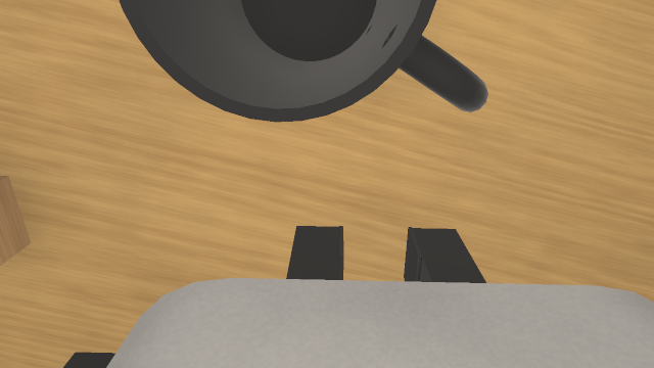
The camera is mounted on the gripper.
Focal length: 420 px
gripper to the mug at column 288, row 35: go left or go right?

Left

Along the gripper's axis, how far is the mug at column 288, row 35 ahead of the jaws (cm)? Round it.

9 centimeters

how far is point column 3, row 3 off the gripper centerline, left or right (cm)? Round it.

17 centimeters left

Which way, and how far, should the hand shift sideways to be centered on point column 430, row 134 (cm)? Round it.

4 centimeters right

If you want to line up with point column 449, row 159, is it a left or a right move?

Right

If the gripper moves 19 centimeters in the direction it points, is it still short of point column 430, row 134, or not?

No

